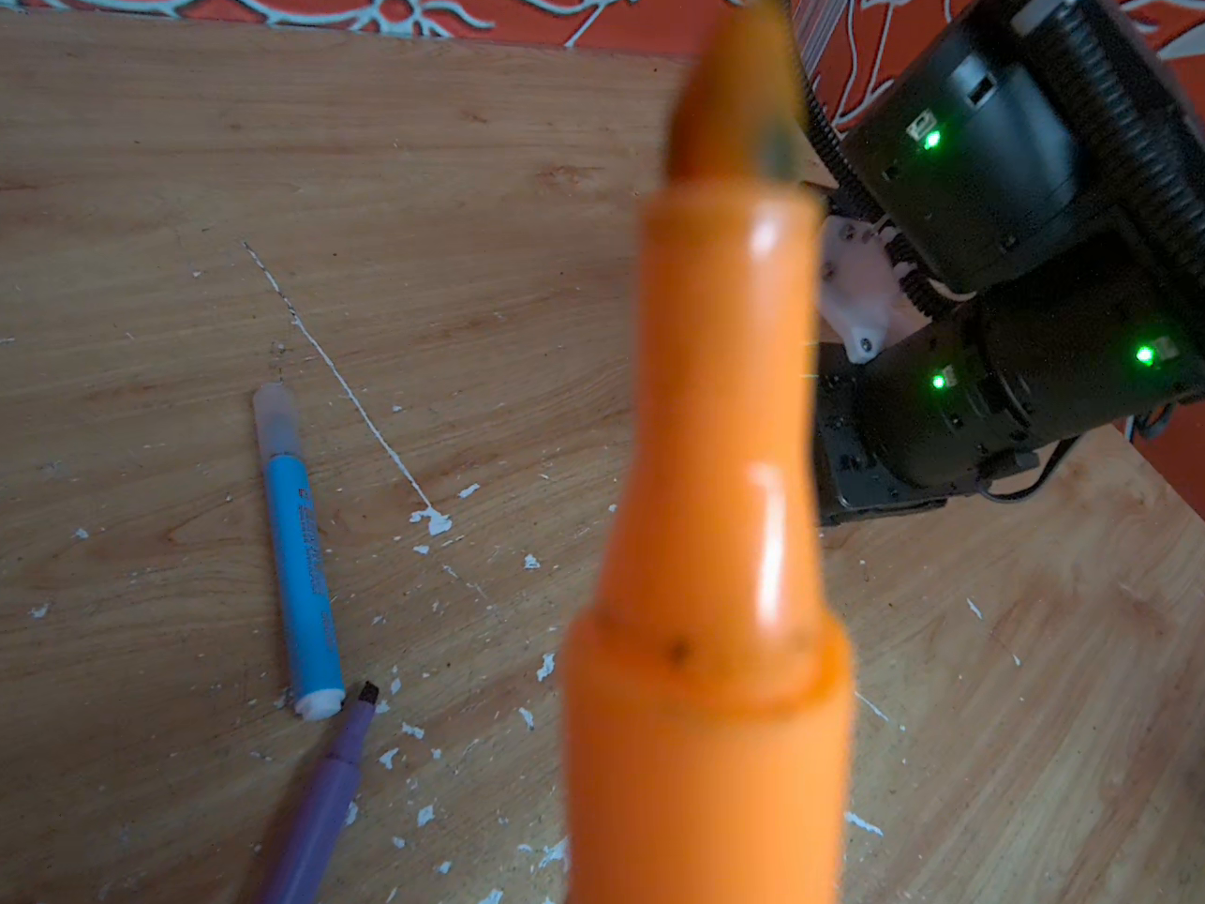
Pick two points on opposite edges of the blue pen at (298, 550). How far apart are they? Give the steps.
True span ≈ 13.6 cm
Endpoints: (276, 383), (322, 718)
Apparent span = √((322 - 276)² + (718 - 383)²) = 338 px
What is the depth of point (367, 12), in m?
0.47
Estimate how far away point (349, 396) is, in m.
0.29
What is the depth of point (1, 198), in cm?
28.3
